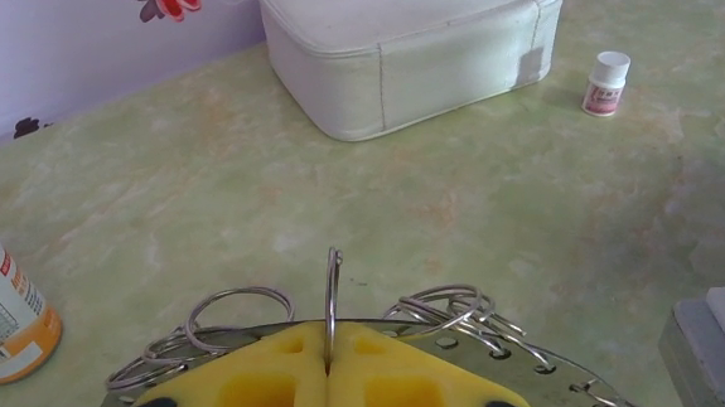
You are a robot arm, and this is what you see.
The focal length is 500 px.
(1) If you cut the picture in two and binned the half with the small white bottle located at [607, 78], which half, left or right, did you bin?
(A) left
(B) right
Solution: B
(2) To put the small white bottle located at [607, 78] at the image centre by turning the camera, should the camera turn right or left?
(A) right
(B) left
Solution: A
